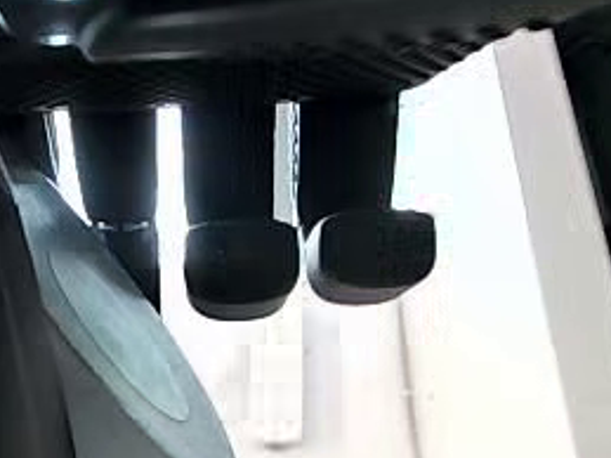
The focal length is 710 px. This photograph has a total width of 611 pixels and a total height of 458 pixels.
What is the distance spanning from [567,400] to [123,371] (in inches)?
13.07

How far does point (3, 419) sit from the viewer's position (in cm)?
5.7

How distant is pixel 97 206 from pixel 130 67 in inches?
2.02

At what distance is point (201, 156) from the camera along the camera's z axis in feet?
0.402

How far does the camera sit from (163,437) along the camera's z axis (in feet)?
0.296

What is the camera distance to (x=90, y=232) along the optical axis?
0.392ft

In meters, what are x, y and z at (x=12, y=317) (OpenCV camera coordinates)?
(-0.026, 0.008, 0.061)

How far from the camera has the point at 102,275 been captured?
0.348ft

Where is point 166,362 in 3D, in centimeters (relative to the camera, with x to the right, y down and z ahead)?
(-2.2, 2.1, 11.1)

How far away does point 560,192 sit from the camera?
1.457 feet

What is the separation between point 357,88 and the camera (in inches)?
4.27

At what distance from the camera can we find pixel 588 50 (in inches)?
21.47

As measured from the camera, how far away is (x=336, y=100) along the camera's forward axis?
118mm

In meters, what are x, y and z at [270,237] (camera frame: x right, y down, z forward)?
(-0.007, 0.002, 0.131)

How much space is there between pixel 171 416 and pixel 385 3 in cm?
6.2
